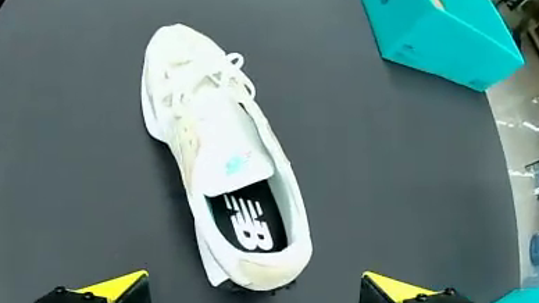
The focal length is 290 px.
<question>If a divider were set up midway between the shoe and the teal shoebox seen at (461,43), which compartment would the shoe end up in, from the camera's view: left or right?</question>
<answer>Left</answer>
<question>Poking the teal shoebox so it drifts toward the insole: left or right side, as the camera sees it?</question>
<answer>Right</answer>
